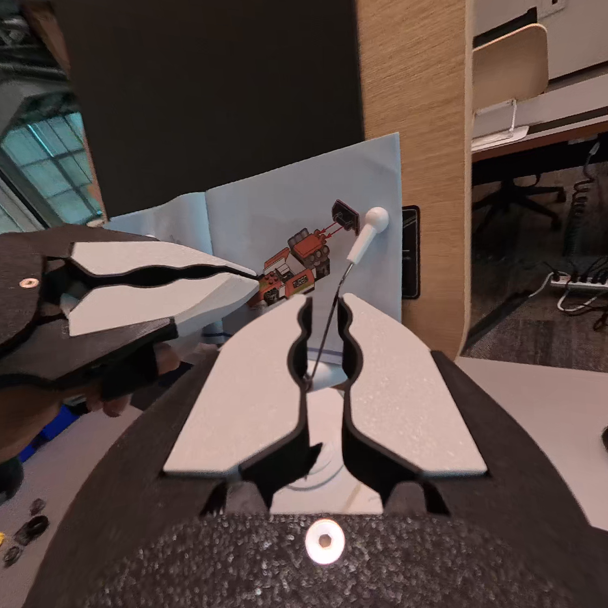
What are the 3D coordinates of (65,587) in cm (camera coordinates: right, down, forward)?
(-3.5, 4.3, 4.9)

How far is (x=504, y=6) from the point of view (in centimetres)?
459.6

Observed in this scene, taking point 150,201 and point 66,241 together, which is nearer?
point 66,241

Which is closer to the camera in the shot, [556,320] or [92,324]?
[92,324]

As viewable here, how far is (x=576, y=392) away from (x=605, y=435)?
4.5 centimetres

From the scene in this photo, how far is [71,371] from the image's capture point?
134mm

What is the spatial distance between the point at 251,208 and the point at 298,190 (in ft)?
0.118

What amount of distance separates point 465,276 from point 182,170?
19.3 centimetres

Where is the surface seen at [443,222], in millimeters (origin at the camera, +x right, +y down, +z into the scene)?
(57, -33, 125)

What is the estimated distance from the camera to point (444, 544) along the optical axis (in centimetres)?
4.6

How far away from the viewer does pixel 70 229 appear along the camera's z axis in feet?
0.600

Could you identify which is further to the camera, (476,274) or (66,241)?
(476,274)

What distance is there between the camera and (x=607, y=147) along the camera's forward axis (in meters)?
0.969

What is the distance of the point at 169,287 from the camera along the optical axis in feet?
0.555

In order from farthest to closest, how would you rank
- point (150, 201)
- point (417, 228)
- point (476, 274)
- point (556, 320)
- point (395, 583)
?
1. point (476, 274)
2. point (556, 320)
3. point (150, 201)
4. point (417, 228)
5. point (395, 583)

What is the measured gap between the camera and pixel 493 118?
1.314m

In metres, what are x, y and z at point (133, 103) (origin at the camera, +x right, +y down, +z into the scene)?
(-0.121, -0.145, 0.247)

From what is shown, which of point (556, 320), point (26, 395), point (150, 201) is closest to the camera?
point (26, 395)

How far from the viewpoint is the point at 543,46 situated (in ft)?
3.279

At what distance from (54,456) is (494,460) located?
25.66 inches

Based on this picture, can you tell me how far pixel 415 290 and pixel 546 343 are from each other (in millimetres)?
1340

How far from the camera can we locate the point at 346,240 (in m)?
0.152

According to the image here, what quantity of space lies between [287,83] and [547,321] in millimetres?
1469
